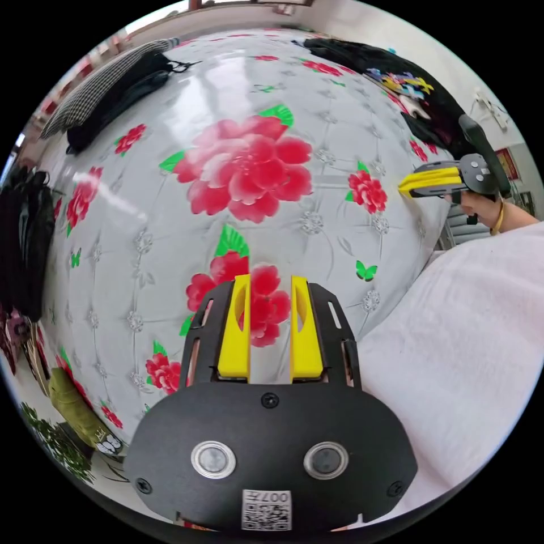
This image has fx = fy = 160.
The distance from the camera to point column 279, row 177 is 20.3 centimetres.
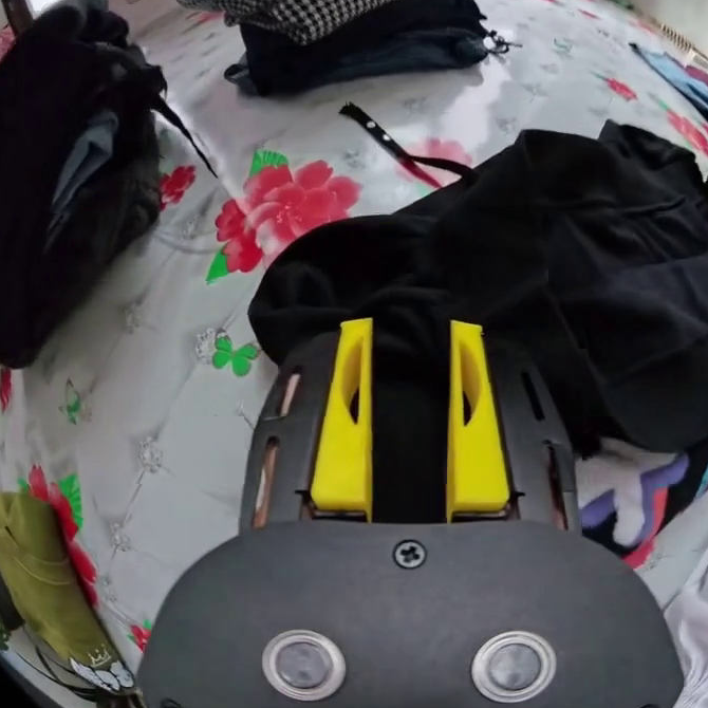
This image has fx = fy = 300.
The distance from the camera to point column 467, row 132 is 25.3 centimetres.
